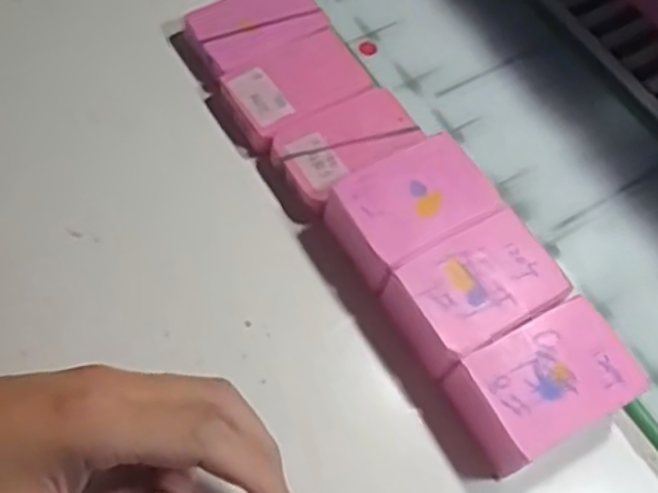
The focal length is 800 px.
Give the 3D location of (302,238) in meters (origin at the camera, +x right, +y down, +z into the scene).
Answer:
(-0.014, -0.004, 0.400)

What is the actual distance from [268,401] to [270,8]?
213 mm

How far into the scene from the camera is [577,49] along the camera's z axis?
476 mm

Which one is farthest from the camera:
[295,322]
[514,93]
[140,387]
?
[514,93]

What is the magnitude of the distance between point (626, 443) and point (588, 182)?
0.433ft

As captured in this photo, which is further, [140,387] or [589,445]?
[589,445]

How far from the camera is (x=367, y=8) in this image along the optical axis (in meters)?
0.47

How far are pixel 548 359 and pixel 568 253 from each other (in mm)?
77

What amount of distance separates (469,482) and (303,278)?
11.8 centimetres

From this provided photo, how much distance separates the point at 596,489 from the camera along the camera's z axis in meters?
0.36

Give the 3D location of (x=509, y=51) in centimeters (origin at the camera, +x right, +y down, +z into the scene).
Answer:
(10.2, -11.1, 46.1)

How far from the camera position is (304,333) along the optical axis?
37.4 cm

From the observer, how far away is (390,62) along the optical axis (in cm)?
44.5

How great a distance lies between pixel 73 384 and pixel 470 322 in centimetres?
16.6

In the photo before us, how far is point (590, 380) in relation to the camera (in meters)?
0.34

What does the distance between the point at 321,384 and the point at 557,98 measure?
0.21 meters

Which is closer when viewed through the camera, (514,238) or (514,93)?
(514,238)

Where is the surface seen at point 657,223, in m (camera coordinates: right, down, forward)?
(0.166, -0.012, 0.419)

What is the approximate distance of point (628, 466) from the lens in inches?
14.56

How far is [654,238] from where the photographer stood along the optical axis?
16.36 inches

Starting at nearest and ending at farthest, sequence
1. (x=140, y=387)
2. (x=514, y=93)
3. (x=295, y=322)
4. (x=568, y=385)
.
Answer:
(x=140, y=387), (x=568, y=385), (x=295, y=322), (x=514, y=93)

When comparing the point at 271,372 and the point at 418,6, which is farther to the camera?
the point at 418,6

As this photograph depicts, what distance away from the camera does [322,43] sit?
0.43 m
